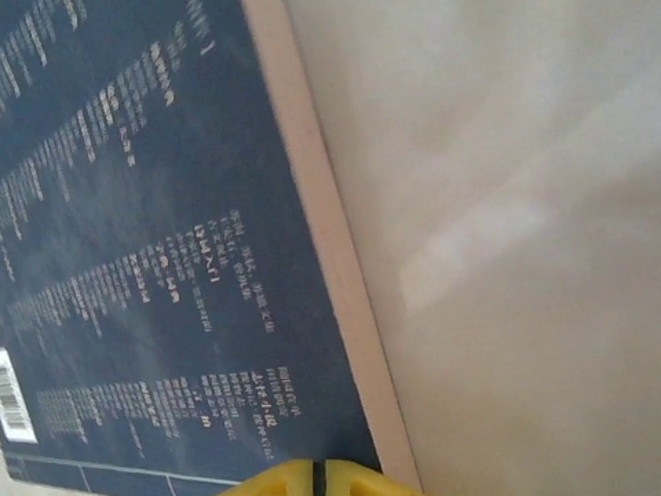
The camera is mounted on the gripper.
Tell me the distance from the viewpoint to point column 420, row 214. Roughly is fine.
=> Roughly 8 centimeters.
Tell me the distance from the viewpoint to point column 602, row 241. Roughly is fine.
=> Roughly 7 centimeters.
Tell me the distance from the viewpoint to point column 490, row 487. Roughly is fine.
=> Roughly 8 centimeters.
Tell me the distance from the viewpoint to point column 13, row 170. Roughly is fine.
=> Roughly 14 centimeters.
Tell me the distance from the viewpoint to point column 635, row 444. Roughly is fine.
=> Roughly 7 centimeters.
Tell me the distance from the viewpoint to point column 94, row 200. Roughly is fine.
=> Roughly 12 centimeters.
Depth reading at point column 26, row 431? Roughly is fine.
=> Roughly 18 centimeters.
